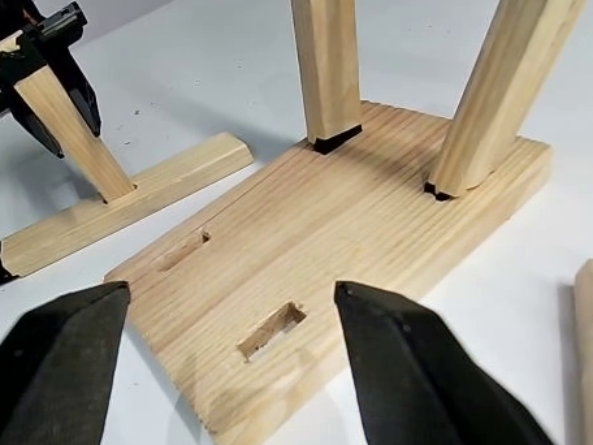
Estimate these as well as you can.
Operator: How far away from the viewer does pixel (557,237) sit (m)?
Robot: 0.22
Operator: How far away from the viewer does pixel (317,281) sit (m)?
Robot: 0.20
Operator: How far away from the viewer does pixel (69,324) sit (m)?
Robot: 0.07
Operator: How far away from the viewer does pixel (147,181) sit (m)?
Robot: 0.32
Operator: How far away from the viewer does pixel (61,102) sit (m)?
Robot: 0.25
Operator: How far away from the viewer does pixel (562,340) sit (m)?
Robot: 0.18
